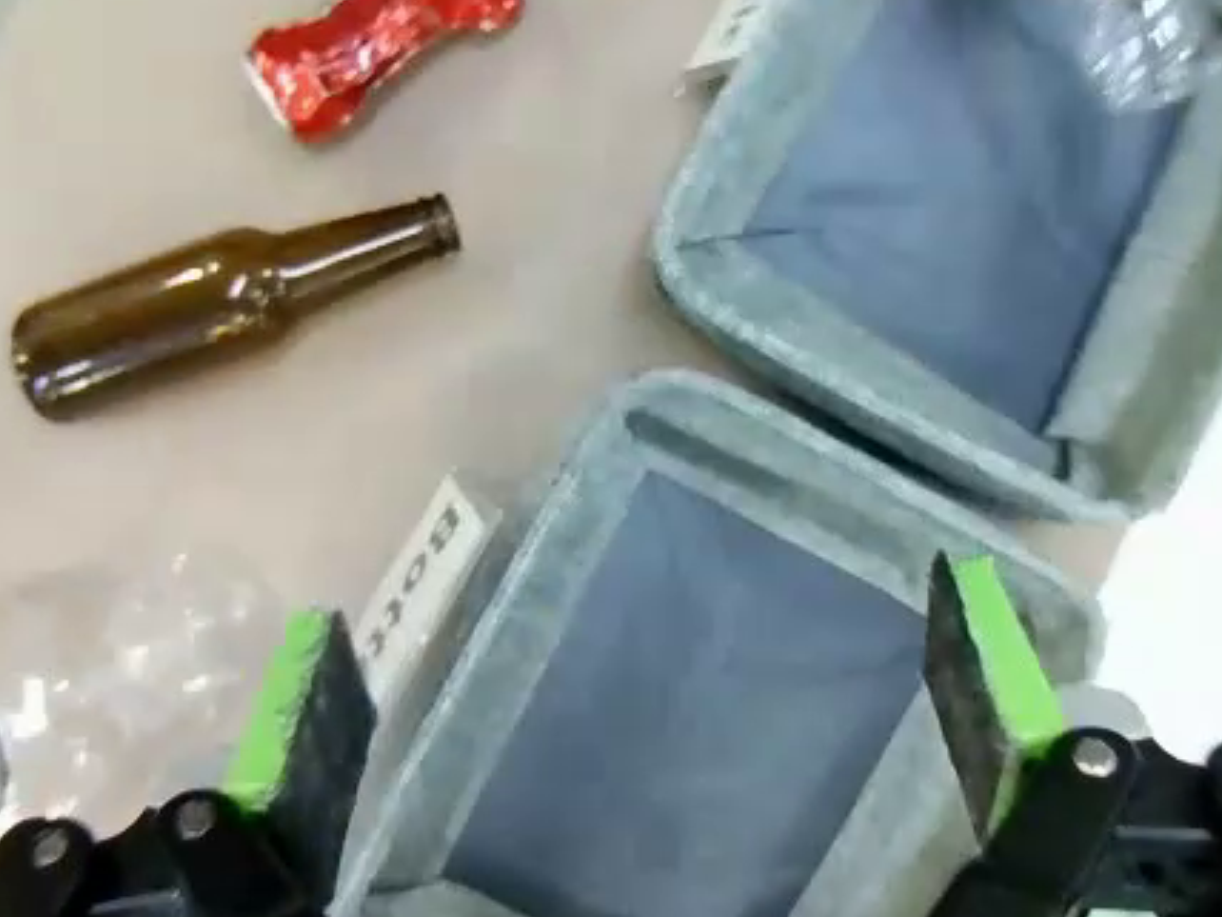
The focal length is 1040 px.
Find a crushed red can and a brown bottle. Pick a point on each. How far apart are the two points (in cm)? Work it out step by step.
Crushed red can: pixel (315, 69), depth ≈ 40.0 cm
Brown bottle: pixel (215, 298), depth ≈ 39.0 cm
Difference across the image ≈ 10.0 cm
Depth difference = 40.0 - 39.0 = 1.0 cm
Distance = sqrt(difference across the image^2 + depth difference^2) = sqrt(10.0^2 + 1.0^2) = 10.0 cm
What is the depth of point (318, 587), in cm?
42.9
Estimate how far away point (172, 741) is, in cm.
41.8
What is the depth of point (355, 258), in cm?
40.4
